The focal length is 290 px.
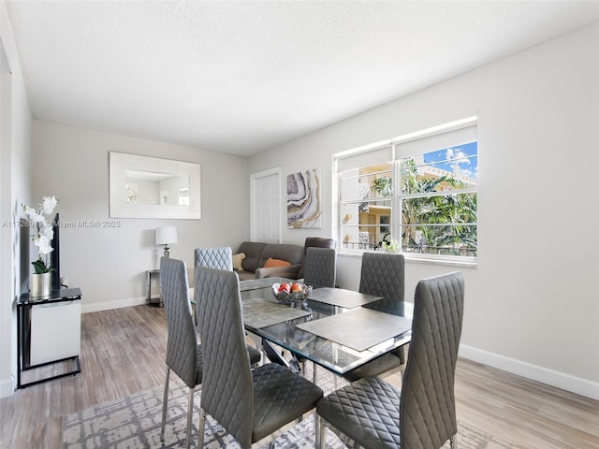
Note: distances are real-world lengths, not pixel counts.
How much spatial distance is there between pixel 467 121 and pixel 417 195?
84cm

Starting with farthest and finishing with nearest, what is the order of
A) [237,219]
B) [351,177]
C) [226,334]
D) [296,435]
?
1. [237,219]
2. [351,177]
3. [296,435]
4. [226,334]

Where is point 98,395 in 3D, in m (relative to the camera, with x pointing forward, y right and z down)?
(2.12, -1.47, 1.25)

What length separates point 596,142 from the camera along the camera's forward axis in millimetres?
2023

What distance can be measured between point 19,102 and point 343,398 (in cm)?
346

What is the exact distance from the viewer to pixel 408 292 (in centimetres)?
312

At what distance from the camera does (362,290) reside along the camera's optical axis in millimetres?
2285

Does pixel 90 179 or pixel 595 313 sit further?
pixel 90 179

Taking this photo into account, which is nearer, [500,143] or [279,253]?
[500,143]

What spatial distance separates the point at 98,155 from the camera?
429 cm

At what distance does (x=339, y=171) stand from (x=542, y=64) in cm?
230

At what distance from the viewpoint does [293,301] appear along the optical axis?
70.4 inches

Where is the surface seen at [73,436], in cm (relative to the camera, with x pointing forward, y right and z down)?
(168, -131, 123)

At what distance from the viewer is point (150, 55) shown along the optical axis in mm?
2385

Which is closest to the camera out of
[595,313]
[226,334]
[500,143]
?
[226,334]

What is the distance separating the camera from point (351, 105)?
11.1 feet

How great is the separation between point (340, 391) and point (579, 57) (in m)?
2.79

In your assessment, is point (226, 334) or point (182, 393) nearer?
point (226, 334)

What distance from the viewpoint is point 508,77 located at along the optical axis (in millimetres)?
2426

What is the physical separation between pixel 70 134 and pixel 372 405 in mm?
4966

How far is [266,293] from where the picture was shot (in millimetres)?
2186

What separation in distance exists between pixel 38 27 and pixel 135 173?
2.66m

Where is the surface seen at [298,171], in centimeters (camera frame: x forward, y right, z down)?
(463, -2, -84)
